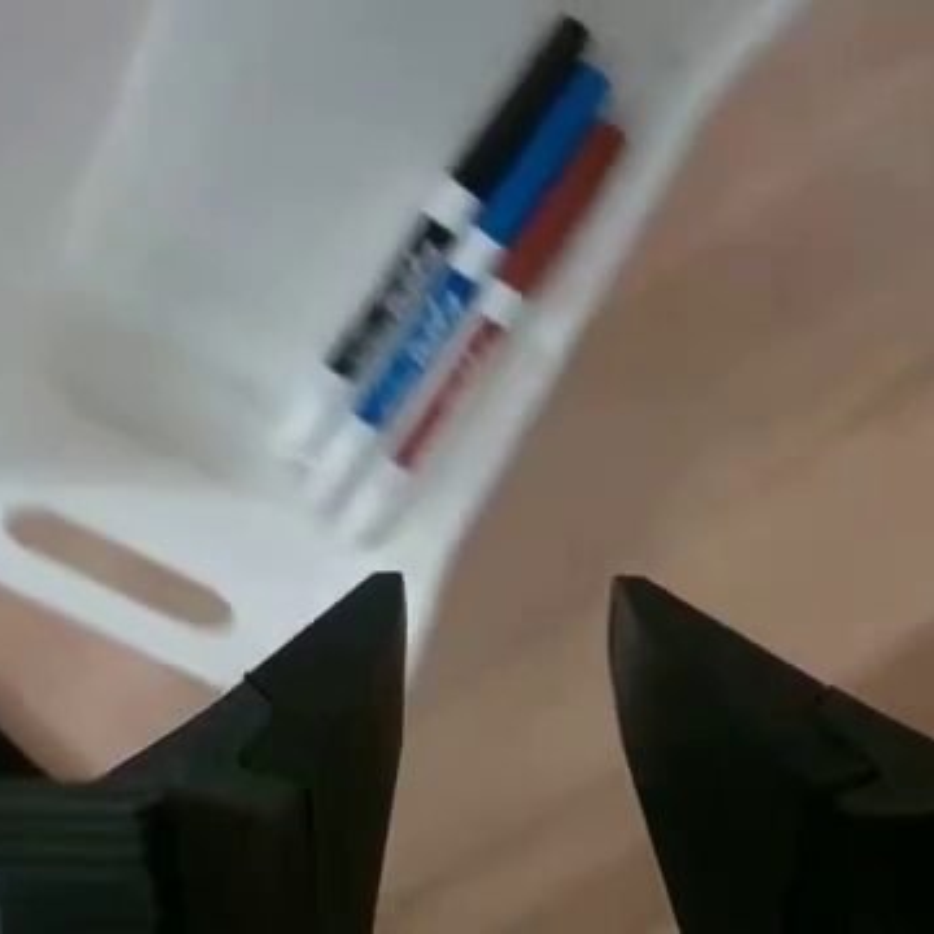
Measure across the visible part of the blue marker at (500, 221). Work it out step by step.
True span: about 13.4 cm
Edges: (321, 493), (599, 73)
Apparent span = sqrt((599 - 321)^2 + (493 - 73)^2) = 504 px
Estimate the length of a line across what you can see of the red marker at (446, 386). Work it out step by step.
True span: about 13.2 cm
Edges: (353, 531), (614, 128)
Apparent span = sqrt((614 - 353)^2 + (531 - 128)^2) = 480 px
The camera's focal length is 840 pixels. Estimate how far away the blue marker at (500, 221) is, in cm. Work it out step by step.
Depth = focal length * true span / apparent span = 840 * 13.4 / 504 = 22.3 cm
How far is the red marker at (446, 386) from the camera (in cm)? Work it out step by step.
Depth = focal length * true span / apparent span = 840 * 13.2 / 480 = 23.1 cm
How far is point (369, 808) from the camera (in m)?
0.079
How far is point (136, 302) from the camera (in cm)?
23.5
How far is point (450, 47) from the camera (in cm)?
20.7
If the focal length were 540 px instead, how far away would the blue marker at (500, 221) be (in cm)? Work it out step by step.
Depth = focal length * true span / apparent span = 540 * 13.4 / 504 = 14.4 cm
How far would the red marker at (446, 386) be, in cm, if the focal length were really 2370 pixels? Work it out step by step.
Depth = focal length * true span / apparent span = 2370 * 13.2 / 480 = 65.2 cm
